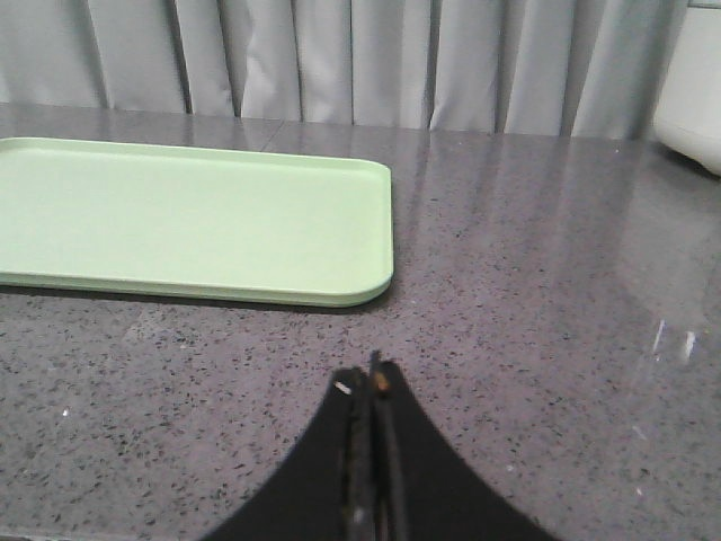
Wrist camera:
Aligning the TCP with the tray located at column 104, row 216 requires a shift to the left.
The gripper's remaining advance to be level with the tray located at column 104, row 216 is 0.284 m.
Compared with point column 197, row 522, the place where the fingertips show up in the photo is higher.
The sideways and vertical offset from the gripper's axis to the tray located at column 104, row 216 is 0.185 m left and 0.042 m down.
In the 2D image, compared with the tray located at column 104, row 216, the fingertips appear lower.
